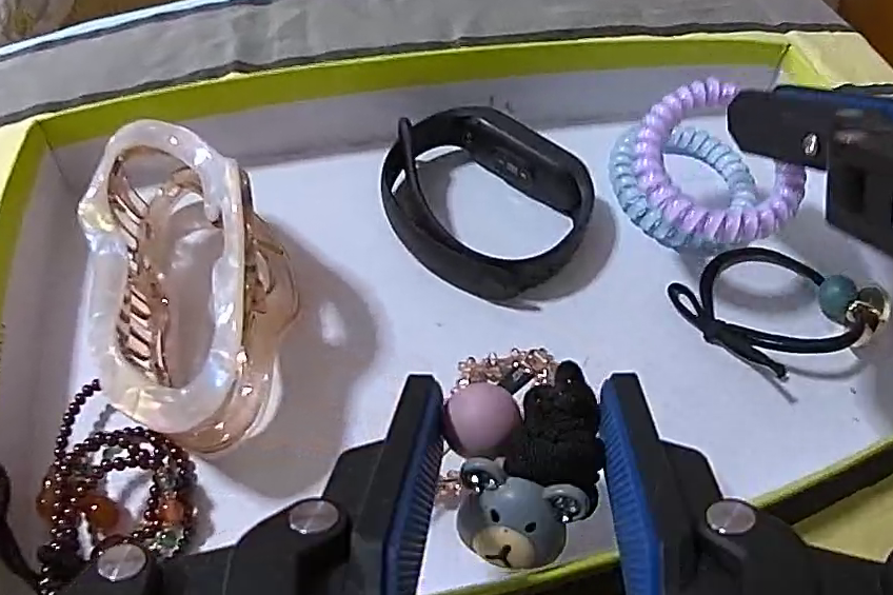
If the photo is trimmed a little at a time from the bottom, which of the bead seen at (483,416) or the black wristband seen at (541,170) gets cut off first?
The bead.
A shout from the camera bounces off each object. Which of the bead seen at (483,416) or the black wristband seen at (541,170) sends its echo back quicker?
The bead.
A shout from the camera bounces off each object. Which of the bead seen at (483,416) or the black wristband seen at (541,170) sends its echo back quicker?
The bead.
